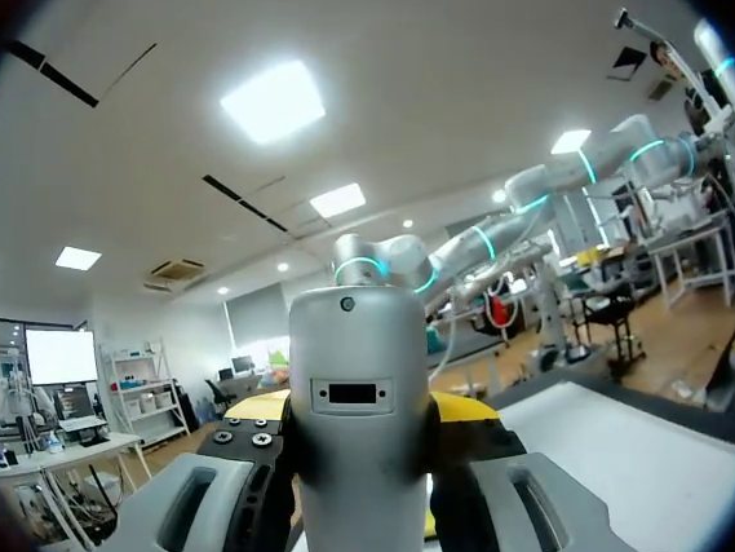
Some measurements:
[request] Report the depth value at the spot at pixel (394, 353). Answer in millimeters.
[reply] 79 mm
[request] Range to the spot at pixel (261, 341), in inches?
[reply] 192.6 in
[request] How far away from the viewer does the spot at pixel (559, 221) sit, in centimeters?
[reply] 409.1 cm
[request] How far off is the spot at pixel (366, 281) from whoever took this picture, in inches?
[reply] 20.2 in
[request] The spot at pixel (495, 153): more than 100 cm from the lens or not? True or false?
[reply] True
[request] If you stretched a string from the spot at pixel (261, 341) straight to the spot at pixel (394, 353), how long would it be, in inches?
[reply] 211.6 in
